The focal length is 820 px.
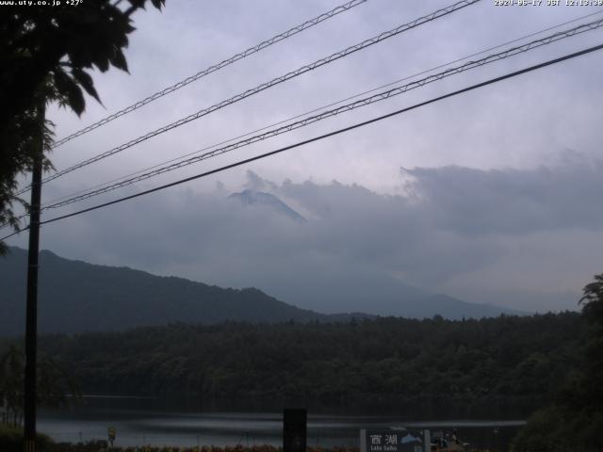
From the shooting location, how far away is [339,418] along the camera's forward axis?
79250 millimetres

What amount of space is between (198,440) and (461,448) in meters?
22.4

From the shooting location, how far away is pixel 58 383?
34031 mm

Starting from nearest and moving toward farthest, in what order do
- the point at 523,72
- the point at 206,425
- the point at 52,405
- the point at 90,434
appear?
the point at 523,72
the point at 52,405
the point at 90,434
the point at 206,425

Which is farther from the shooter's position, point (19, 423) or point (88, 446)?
point (19, 423)

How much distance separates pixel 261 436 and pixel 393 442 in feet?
128

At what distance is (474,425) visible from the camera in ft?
220

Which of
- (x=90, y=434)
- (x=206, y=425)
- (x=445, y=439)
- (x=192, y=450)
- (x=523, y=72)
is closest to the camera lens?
(x=523, y=72)

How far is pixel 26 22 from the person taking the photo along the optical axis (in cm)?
1003

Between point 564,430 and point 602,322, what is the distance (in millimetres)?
5781

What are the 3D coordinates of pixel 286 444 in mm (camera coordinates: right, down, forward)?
(-296, 4435, 16500)

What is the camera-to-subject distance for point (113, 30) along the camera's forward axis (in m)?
8.40

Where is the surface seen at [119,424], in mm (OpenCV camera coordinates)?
(-16637, 18099, 74375)

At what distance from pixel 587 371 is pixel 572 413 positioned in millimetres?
2119

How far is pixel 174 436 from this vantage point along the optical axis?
2205 inches

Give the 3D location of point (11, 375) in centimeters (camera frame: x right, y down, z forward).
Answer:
(-1164, 600, 3275)

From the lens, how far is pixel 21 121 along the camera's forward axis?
40.5 ft

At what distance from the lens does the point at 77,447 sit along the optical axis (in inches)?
977

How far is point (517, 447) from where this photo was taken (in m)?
37.7

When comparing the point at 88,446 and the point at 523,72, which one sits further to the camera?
the point at 88,446

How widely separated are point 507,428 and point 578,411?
27.2m

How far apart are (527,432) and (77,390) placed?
25.0m

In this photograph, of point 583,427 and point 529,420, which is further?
point 529,420
